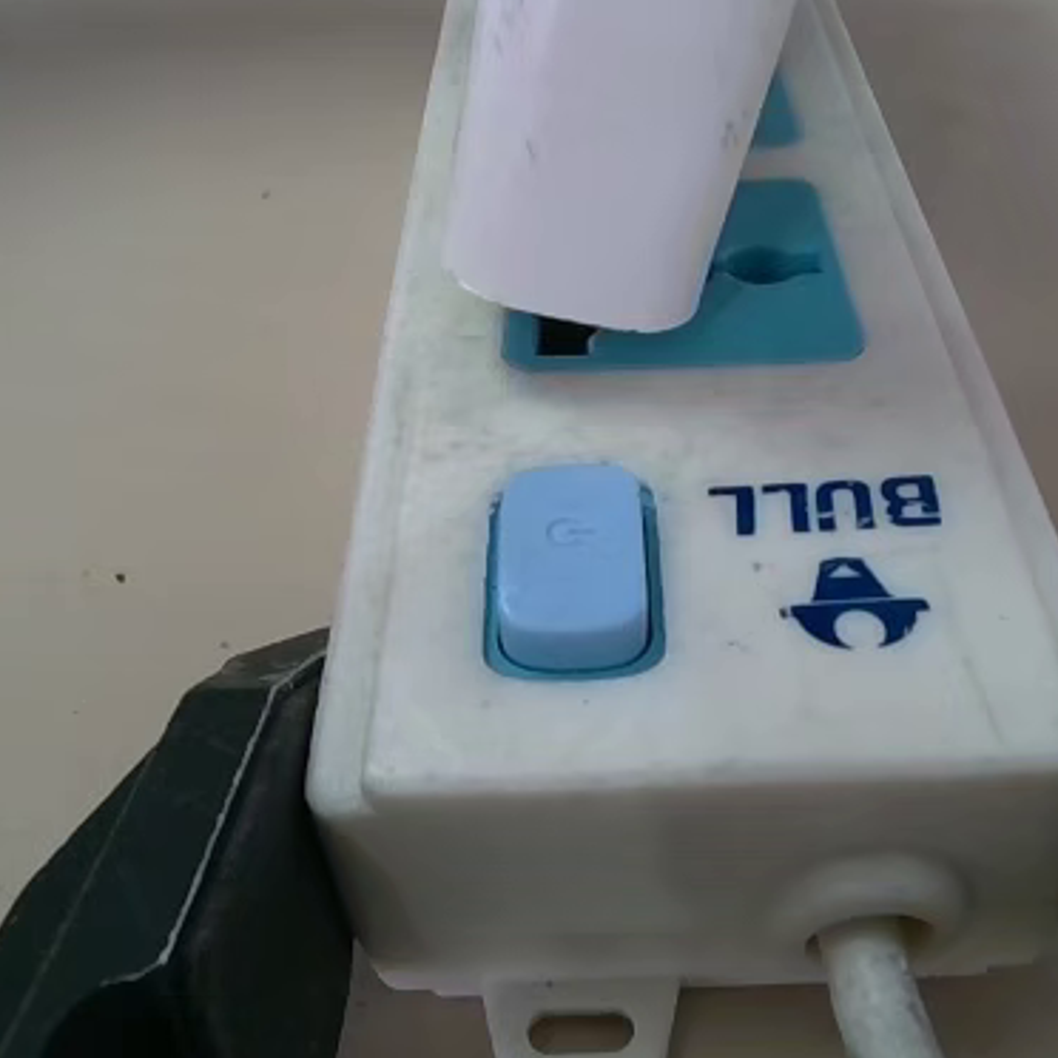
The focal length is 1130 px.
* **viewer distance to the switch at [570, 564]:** 7.9 centimetres
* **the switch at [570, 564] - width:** 1.1 centimetres
